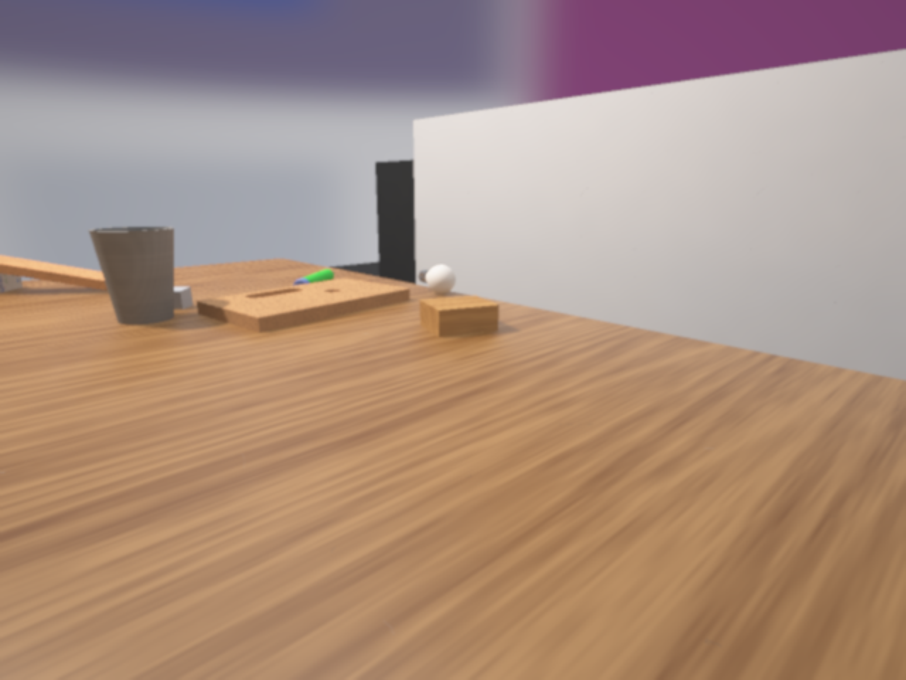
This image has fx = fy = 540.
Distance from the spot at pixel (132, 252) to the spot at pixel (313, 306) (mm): 165
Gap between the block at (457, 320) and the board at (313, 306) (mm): 90
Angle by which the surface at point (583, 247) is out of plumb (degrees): 0
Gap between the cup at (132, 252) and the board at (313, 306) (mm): 20
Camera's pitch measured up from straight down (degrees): 74
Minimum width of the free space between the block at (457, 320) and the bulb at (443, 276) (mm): 125
